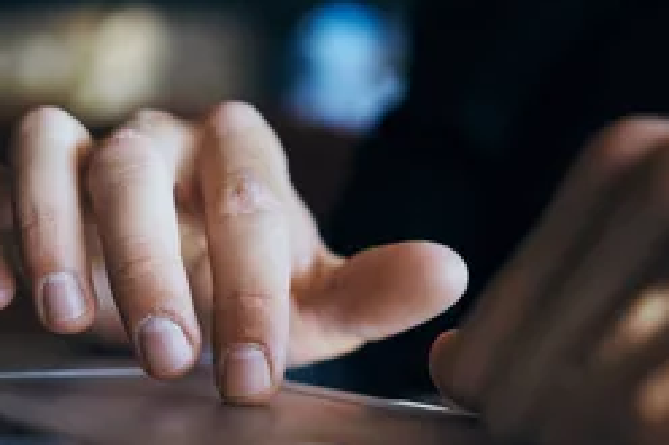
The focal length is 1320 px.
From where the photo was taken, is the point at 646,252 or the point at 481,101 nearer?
the point at 646,252

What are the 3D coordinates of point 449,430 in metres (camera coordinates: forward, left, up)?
(0.43, -0.04, -0.07)

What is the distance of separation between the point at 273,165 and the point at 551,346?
0.27 meters

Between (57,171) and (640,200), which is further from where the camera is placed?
(57,171)

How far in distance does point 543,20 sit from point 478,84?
71 mm

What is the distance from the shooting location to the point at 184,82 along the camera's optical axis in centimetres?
966

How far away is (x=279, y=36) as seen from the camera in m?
9.30

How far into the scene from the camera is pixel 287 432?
41cm

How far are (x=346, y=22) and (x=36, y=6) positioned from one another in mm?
2131

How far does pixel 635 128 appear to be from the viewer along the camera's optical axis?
48cm

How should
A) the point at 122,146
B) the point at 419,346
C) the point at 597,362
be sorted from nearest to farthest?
the point at 597,362 < the point at 122,146 < the point at 419,346

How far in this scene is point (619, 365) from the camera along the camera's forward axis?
35cm

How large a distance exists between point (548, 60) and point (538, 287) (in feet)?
2.17

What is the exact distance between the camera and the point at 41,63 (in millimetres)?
9717

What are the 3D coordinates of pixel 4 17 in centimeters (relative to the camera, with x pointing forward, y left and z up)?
(985, 248, 154)

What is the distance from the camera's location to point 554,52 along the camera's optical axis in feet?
3.57

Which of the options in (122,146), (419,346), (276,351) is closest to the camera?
(276,351)

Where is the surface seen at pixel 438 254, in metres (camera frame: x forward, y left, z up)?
(0.52, -0.04, -0.01)

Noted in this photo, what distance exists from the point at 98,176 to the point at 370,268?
0.12m

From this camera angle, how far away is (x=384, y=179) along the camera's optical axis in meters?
1.10

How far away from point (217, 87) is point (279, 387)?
30.0ft

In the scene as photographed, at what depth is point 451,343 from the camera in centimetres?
48

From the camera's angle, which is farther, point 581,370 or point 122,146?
point 122,146
